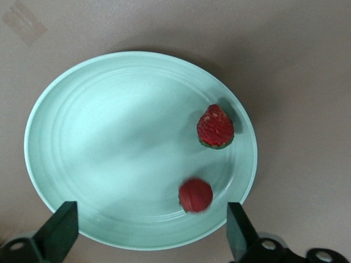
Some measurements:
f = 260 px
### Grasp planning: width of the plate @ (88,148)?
Around 19.2 centimetres across.

